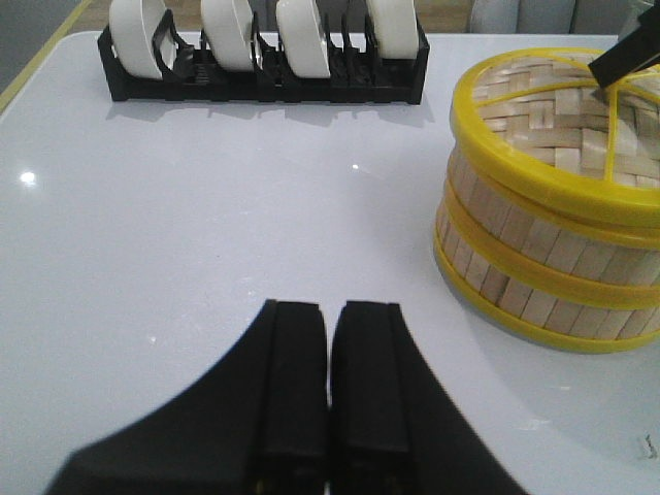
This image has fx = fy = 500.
* **distance from camera to pixel (145, 237):** 48 cm.
* **estimated depth of pixel (340, 63):** 70 cm.
* **deeper of pixel (287, 430) and pixel (155, 258):** Pixel (155, 258).
* **spatial distance pixel (340, 63) to pixel (287, 430):** 68 cm.
* **pixel (92, 469) distance from viewpoint:** 6 cm.
* **nearest to cam (pixel (529, 84)|pixel (33, 472)):** Pixel (33, 472).
